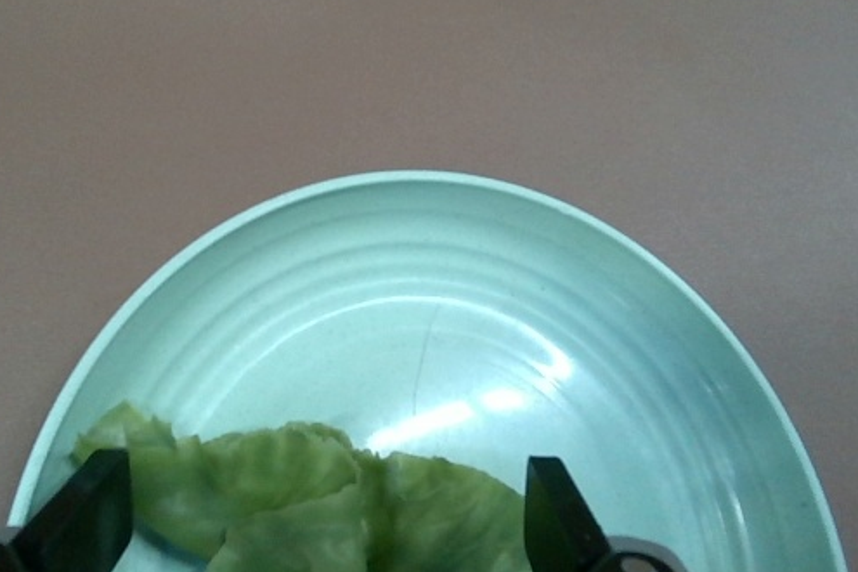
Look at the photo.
What is the vertical displacement of the green lettuce at pixel <331, 539> from the gripper axis in the gripper's frame?
Answer:
down: 4 millimeters
